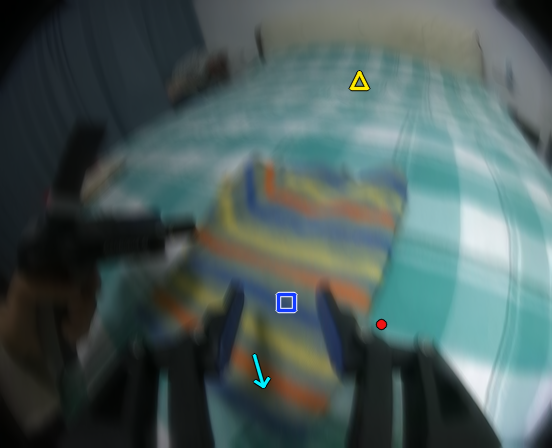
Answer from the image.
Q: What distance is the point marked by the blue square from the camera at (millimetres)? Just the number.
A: 151
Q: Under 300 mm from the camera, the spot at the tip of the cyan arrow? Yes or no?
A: Yes
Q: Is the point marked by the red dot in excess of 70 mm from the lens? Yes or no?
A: Yes
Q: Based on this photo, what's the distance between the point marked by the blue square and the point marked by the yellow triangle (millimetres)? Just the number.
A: 1041
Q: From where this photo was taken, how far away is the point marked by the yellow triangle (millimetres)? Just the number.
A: 738
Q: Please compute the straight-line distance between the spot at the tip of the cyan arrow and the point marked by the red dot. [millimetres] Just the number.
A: 92
